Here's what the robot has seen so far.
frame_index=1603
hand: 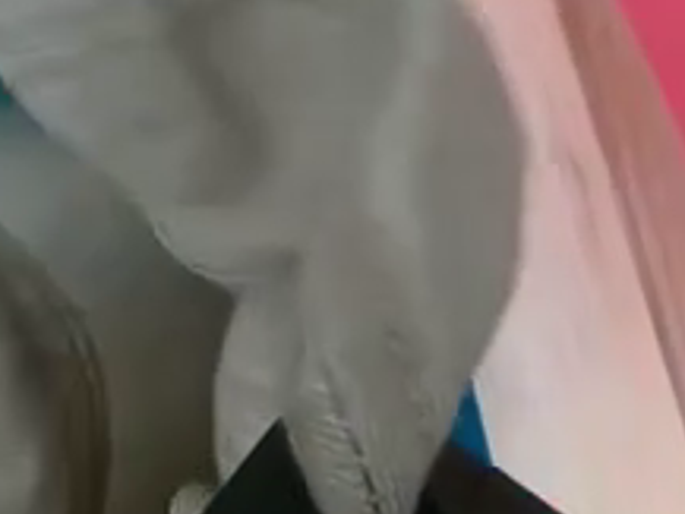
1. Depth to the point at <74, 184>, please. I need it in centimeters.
24.4 centimeters.
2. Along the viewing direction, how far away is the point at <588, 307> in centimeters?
32.4 centimeters.
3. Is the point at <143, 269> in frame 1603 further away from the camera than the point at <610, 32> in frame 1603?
Nope.
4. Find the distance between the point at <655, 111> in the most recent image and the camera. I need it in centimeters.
32.4 centimeters.
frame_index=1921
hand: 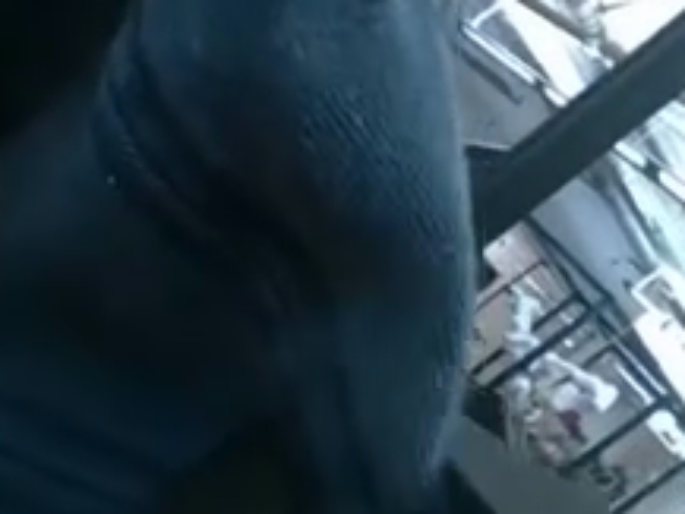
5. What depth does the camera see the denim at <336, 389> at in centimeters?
9.5 centimeters.
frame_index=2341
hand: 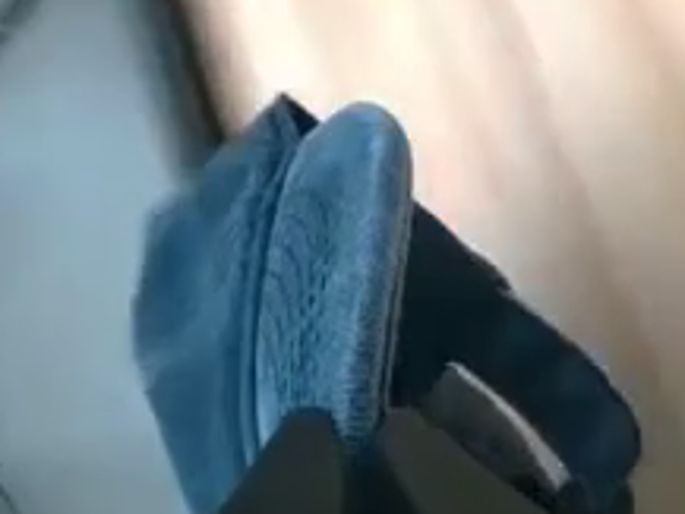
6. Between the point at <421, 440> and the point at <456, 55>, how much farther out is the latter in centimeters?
21.4 centimeters.
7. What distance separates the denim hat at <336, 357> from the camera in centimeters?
10.9 centimeters.
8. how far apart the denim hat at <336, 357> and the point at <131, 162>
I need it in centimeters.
193.2 centimeters.
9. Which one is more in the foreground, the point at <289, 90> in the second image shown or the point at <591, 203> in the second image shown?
The point at <289, 90> in the second image shown.
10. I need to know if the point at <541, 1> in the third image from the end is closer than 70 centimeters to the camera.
Yep.
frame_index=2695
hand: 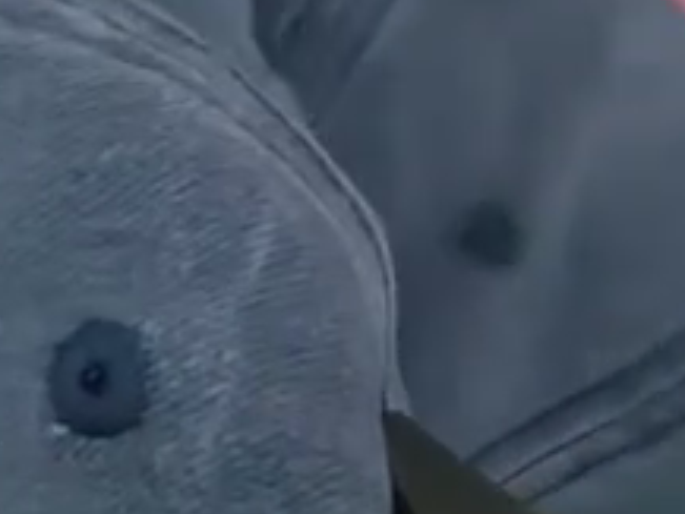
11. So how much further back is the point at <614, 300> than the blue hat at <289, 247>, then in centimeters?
9.0 centimeters.
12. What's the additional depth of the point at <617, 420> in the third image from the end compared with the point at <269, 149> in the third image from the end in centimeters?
450.7 centimeters.
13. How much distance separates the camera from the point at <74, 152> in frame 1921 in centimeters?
10.9 centimeters.
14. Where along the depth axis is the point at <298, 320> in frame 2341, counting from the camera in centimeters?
11.8 centimeters.
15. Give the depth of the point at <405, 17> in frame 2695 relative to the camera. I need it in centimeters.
18.9 centimeters.
